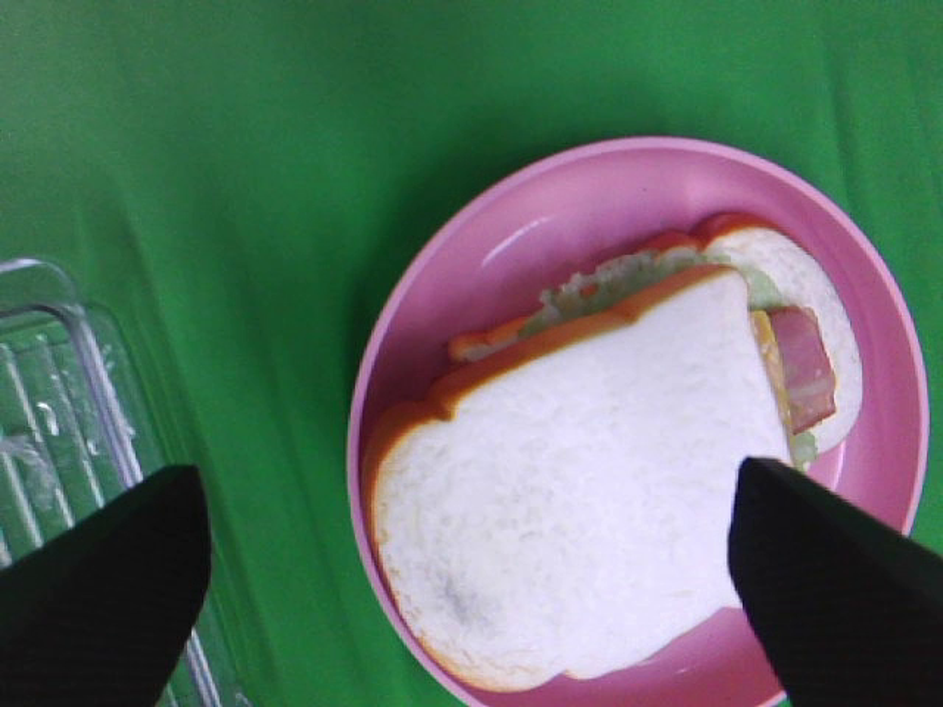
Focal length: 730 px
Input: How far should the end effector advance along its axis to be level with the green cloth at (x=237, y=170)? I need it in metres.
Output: 0.140
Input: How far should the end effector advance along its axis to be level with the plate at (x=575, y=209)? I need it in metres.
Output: 0.147
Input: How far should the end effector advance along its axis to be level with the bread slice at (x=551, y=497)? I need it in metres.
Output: 0.086
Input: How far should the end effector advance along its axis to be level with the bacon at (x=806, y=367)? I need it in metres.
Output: 0.125
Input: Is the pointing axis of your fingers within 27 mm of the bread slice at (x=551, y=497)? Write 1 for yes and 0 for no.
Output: 0
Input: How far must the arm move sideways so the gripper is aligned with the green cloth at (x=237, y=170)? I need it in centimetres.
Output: left: 7.3
